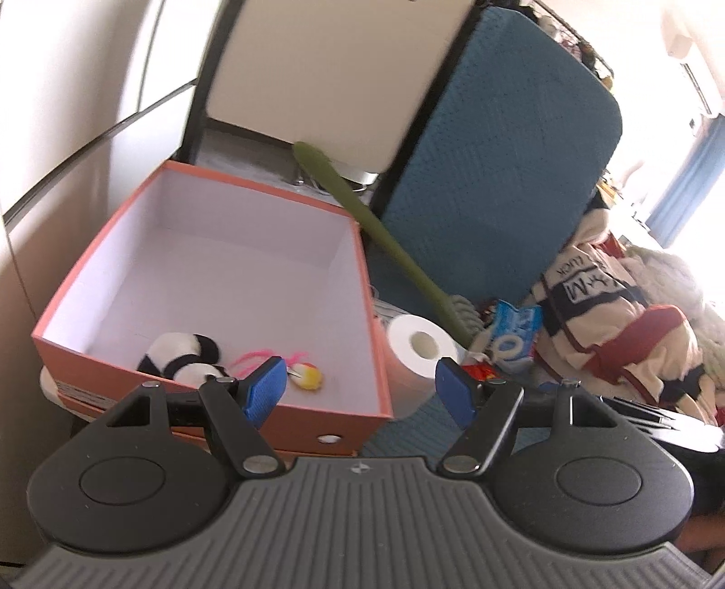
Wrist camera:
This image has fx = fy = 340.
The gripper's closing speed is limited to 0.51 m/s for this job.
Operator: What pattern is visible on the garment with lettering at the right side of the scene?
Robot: The garment has broad dark stripes on a light background.
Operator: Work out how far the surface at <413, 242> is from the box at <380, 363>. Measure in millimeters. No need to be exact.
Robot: 276 millimetres.
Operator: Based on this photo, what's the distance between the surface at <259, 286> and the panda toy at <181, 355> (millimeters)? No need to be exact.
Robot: 191 millimetres.
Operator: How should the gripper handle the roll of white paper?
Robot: It should grasp the roll gently around its sides so that the soft paper is not crushed.
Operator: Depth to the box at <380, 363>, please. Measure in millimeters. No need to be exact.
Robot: 314 millimetres.
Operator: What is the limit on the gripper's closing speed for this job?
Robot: 0.51 m/s
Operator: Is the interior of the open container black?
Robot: No, its interior is white.
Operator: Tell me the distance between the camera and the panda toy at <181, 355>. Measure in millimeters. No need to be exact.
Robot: 297 millimetres.
